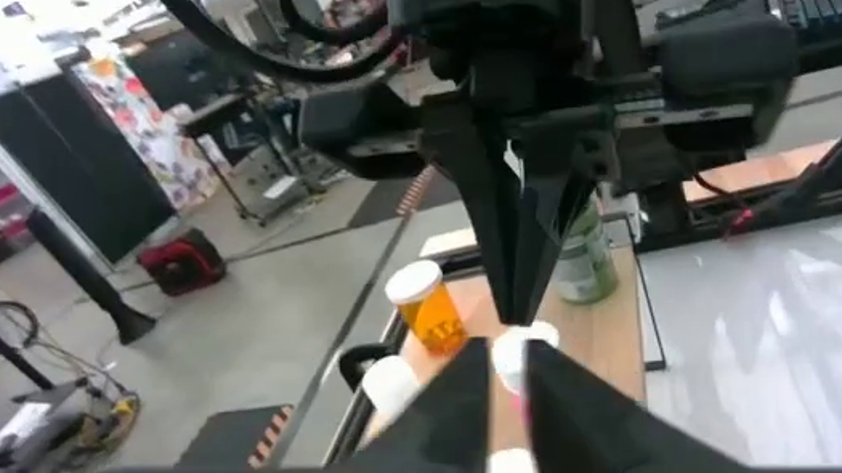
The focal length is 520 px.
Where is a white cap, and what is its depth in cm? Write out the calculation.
Location: (414, 279)
Opposite edges: (388, 299), (439, 265)
Span in the image = sqrt((439 - 388)^2 + (299 - 265)^2) = 61 px
Actual span ≈ 4.6 cm
Distance = focal length * actual span / span in the image = 520 * 4.6 / 61 = 39.2 cm
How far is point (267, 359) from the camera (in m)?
2.549
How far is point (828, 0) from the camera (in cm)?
84.9
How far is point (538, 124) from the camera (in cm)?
18.5
